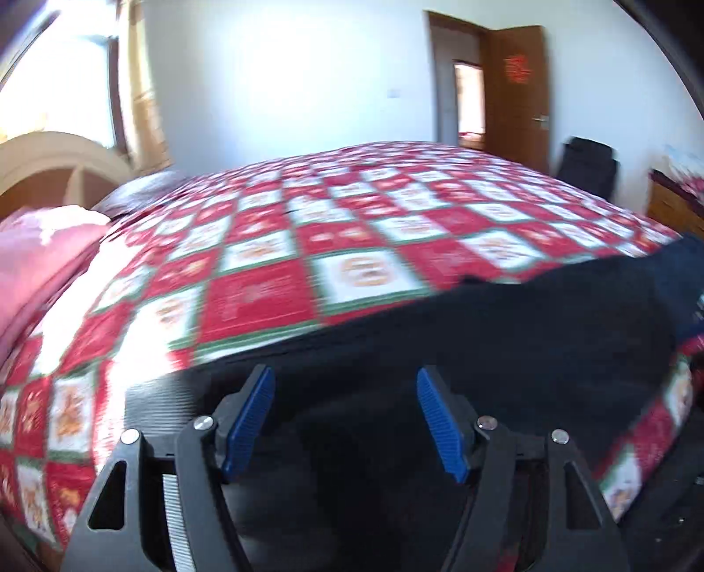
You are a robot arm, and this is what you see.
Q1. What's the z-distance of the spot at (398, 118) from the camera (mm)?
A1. Somewhere near 2029mm.

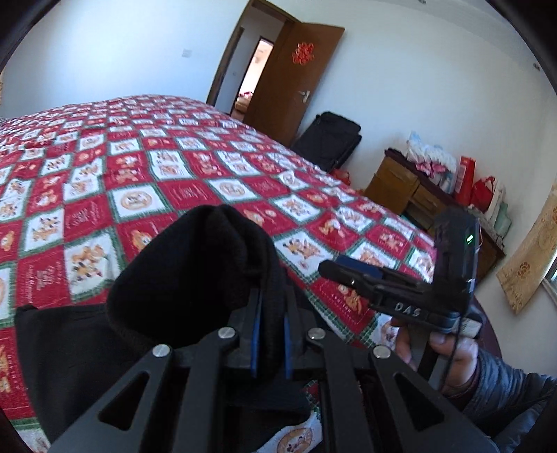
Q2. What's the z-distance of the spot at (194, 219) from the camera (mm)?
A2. Somewhere near 134mm.

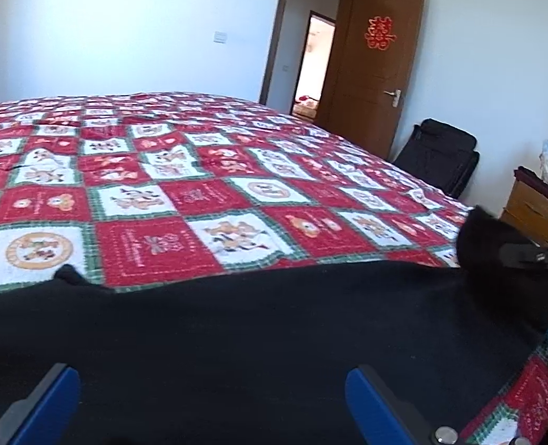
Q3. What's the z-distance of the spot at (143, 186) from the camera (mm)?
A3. Somewhere near 351mm.

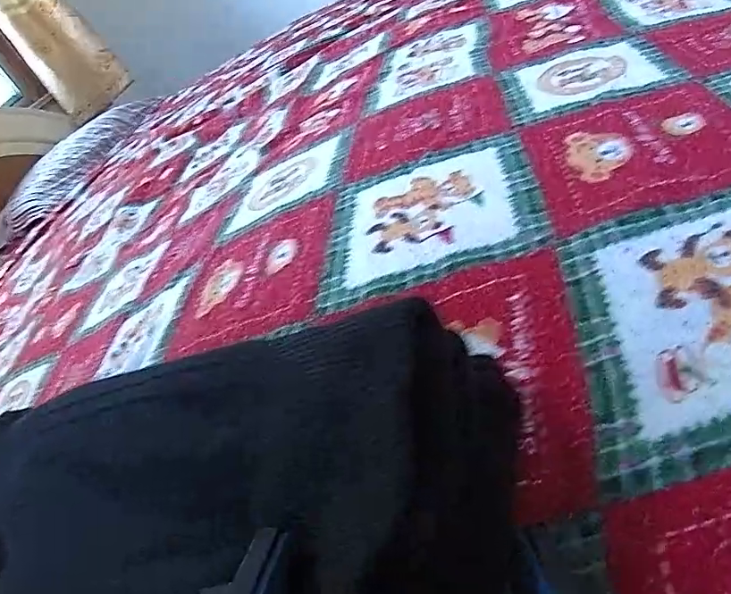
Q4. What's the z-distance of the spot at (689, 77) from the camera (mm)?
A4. Somewhere near 221mm.

